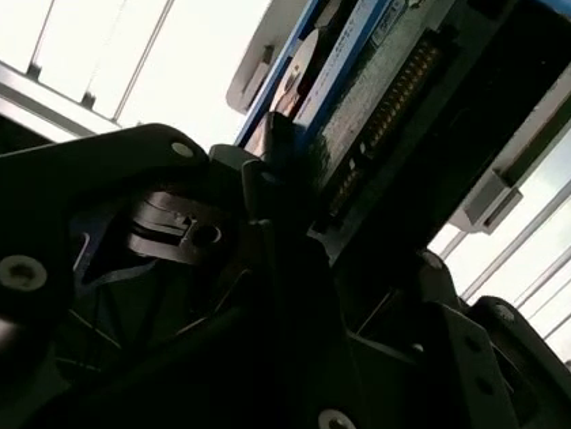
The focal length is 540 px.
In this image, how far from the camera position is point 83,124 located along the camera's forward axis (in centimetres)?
37.1

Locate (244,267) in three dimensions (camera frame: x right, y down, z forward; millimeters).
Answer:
(-8, 10, 98)

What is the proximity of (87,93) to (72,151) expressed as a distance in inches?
11.55

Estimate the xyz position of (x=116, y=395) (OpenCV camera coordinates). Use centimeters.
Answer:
(-2.1, 2.2, 6.6)

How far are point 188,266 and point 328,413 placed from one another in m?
0.05

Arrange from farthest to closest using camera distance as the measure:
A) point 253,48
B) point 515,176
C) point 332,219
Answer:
point 515,176, point 253,48, point 332,219

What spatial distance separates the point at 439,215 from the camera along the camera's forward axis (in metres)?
0.12

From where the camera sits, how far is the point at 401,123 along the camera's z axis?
0.11 m

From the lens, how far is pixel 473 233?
1.328 feet

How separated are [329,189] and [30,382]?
7.8cm

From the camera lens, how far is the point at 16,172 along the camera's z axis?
83 mm

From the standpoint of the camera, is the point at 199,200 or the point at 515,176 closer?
the point at 199,200

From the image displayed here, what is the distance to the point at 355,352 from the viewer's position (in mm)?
90

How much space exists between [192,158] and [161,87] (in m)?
0.27

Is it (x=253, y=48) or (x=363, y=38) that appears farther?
(x=253, y=48)

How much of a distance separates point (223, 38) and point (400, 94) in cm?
25.1

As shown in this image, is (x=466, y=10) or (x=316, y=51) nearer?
(x=466, y=10)

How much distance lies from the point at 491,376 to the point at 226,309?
4.6 cm

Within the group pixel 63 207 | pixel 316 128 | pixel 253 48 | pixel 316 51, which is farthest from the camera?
pixel 253 48

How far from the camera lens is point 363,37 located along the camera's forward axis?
0.468 feet

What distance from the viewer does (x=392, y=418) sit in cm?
8.2

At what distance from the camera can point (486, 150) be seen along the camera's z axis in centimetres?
11.2

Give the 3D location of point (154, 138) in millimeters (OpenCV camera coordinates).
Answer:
(-27, -16, 109)
